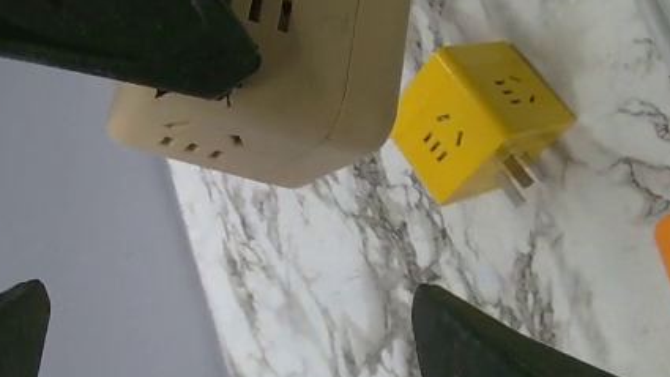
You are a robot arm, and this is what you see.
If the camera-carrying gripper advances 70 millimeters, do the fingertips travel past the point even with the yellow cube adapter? no
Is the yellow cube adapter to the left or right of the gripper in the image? right
